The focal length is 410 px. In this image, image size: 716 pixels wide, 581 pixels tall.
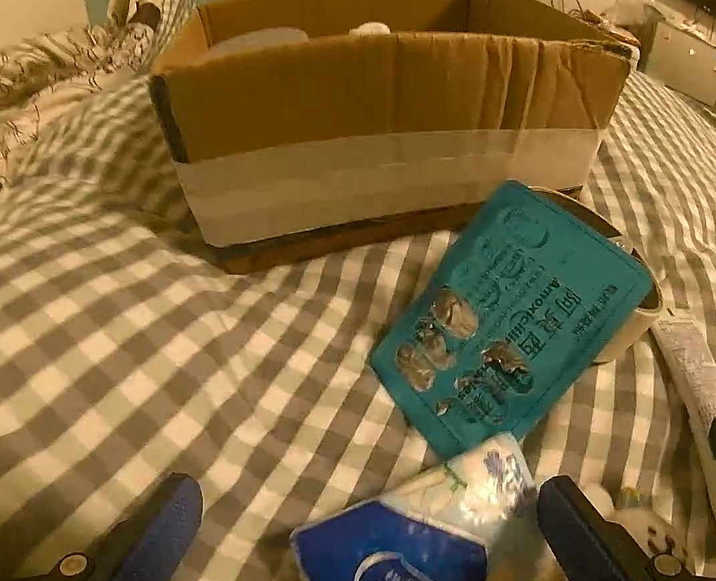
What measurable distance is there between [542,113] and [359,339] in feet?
0.447

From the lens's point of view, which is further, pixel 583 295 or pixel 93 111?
pixel 93 111

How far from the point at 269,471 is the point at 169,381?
0.148ft

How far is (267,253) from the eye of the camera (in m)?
0.199

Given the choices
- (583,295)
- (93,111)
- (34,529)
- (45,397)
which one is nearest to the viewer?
(34,529)

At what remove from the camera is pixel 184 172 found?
15.4cm

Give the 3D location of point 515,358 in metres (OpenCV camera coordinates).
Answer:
(0.052, 0.021, 0.128)

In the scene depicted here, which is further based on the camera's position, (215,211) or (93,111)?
(93,111)

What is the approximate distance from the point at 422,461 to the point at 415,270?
0.096m

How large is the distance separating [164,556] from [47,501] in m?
0.036

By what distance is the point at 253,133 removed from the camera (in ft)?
0.484

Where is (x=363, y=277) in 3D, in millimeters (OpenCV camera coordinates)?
(3, -7, 201)

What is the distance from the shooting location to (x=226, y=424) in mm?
126

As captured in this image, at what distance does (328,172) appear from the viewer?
0.170 metres

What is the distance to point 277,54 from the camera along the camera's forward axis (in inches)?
4.93

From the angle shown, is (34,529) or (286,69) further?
(286,69)

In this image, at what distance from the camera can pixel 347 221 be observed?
0.639 ft

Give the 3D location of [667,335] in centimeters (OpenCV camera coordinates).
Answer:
(14.2, 1.4, 15.0)

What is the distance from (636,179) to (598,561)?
268mm

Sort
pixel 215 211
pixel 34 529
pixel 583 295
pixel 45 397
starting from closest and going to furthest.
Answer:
pixel 34 529 < pixel 45 397 < pixel 583 295 < pixel 215 211

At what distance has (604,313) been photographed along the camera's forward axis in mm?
110

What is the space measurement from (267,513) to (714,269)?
0.857ft

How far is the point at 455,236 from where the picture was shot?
0.709 ft
